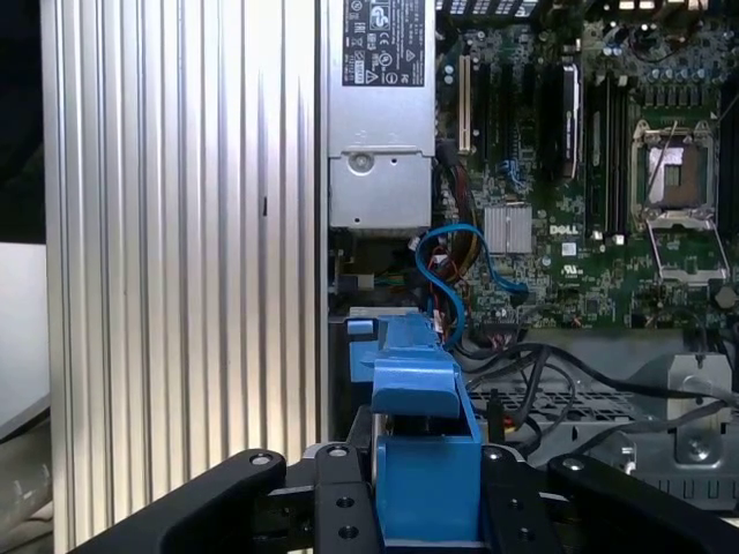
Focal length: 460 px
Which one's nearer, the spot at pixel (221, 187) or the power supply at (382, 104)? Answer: The power supply at (382, 104)
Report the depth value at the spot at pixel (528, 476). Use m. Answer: 0.107 m
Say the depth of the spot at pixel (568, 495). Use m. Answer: 0.110 m
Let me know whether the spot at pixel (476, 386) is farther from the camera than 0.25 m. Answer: Yes
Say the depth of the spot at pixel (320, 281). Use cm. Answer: 27.7 cm
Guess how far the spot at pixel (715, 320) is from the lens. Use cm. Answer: 42.5 cm
